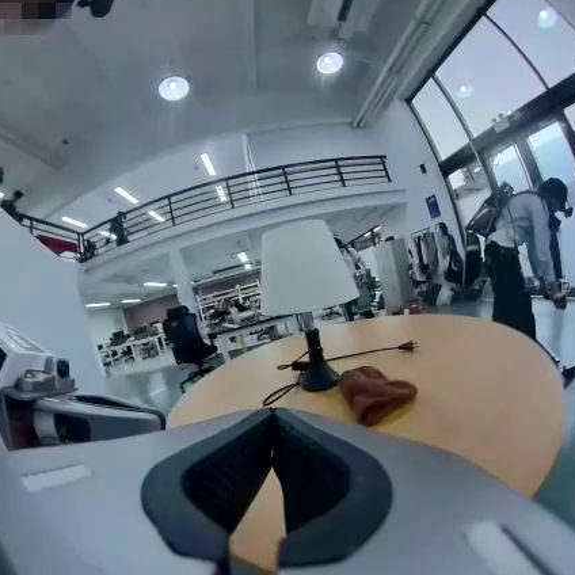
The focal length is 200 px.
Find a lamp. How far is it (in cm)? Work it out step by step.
Location: (307, 274)
Edge pixels: (262, 305), (338, 305)
Apparent span = 338 - 262 = 76 px
Physical span ≈ 14.4 cm
Distance from the camera = focal length * physical span / apparent span = 200 * 14.4 / 76 = 37.9 cm
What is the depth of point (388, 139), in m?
3.355
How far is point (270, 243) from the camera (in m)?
0.400
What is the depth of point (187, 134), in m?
3.064
